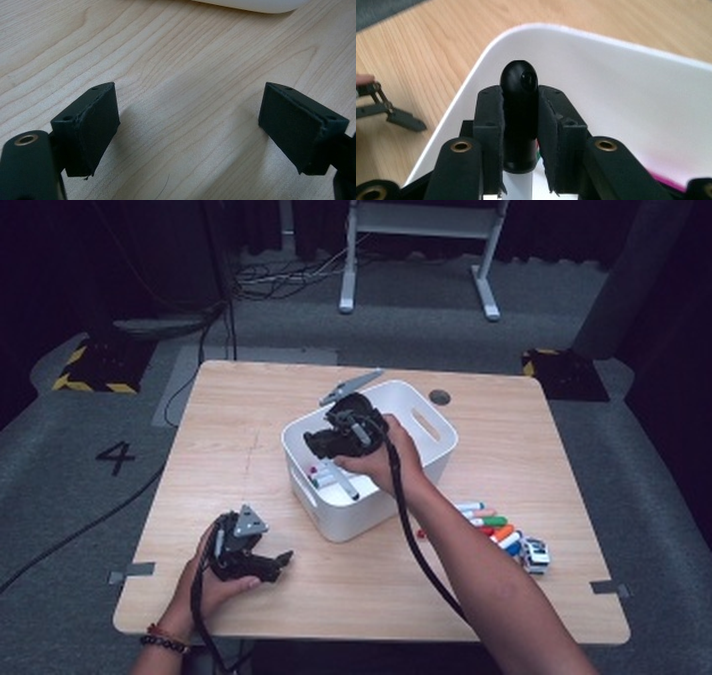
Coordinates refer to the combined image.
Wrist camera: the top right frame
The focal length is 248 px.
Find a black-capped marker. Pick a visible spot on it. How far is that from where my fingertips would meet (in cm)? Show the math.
Where the fingertips would meet: at (518, 103), depth ≈ 11.2 cm
Black-capped marker: at (519, 93), depth ≈ 9.6 cm
Ahead = object depth − fingertip depth = 9.6 − 11.2 = -1.6 cm
Right of the fingertips ≈ -0.1 cm
Down from the fingertips ≈ -0.5 cm
Straight-line distance = √(ahead² + right² + down²) = √((-1.6)² + (-0.1)² + (-0.5)²) = 1.7 cm
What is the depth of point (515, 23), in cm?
34.6
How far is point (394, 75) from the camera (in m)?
0.319
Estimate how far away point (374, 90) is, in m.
0.246
